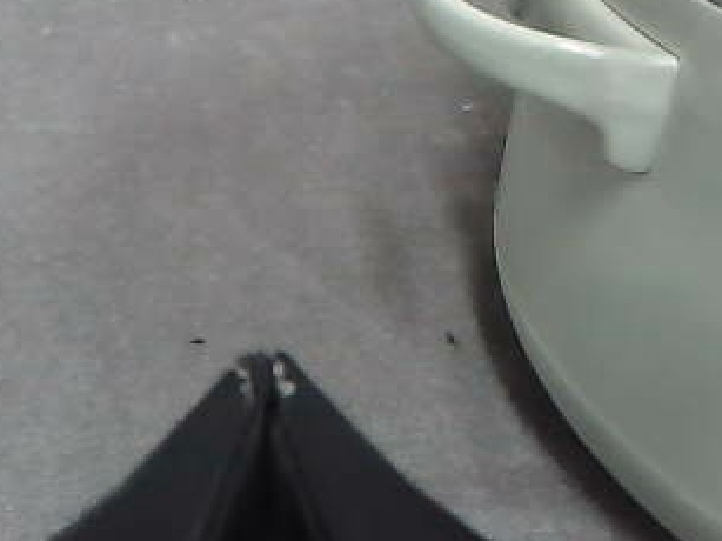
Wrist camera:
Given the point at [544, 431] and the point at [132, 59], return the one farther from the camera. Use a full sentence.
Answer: Checking the point at [544, 431] against the point at [132, 59], the farther from the camera turns out to be the point at [132, 59].
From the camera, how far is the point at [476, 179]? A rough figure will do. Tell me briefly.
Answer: The point at [476, 179] sits 38 cm from the camera.
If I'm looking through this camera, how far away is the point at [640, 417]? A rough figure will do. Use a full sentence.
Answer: Measured from the camera, the point at [640, 417] is 24 cm away.
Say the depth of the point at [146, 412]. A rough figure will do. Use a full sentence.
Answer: The z-distance from the camera to the point at [146, 412] is 29 cm.
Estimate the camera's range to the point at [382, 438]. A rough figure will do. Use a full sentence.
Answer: The range from the camera to the point at [382, 438] is 29 cm.
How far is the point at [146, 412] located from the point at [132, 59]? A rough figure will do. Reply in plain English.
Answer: Straight-line distance, the point at [146, 412] to the point at [132, 59]: 20 cm.
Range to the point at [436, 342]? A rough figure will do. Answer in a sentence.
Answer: The camera's distance to the point at [436, 342] comes out to 32 cm.
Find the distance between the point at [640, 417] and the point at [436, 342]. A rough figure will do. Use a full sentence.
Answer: Measured point to point, the point at [640, 417] and the point at [436, 342] are 9 cm apart.
